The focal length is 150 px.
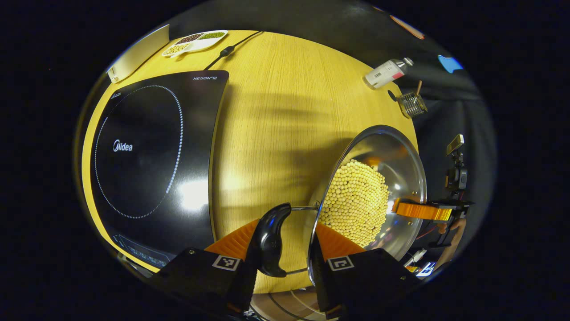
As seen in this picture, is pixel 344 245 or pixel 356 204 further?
pixel 356 204

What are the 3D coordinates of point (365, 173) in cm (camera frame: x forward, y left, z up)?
(17.9, -11.4, -1.6)

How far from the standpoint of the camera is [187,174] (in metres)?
0.111

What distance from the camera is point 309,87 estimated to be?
0.203m

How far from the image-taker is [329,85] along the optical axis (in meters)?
0.216

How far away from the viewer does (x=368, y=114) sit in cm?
23.6

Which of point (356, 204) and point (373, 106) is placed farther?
point (373, 106)

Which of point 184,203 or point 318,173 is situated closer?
point 184,203

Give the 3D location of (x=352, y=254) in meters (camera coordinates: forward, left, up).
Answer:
(0.061, -0.040, -0.061)

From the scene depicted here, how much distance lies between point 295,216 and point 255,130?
134 mm

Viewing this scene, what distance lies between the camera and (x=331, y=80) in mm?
221

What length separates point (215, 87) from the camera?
0.404ft

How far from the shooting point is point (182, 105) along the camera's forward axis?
0.112 m

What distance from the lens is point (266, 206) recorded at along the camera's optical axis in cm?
16.5

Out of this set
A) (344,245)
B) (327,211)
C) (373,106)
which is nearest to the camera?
(344,245)

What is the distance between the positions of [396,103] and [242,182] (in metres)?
0.466

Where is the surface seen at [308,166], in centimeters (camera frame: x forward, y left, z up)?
(18.6, -3.1, -0.3)

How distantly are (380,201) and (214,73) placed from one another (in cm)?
30.8

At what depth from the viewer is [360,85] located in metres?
0.246

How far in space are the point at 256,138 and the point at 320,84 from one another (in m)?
0.162

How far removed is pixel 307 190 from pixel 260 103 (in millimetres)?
147

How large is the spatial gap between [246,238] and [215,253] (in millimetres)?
34

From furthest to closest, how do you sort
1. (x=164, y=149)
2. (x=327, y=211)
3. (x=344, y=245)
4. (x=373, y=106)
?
(x=373, y=106), (x=327, y=211), (x=164, y=149), (x=344, y=245)
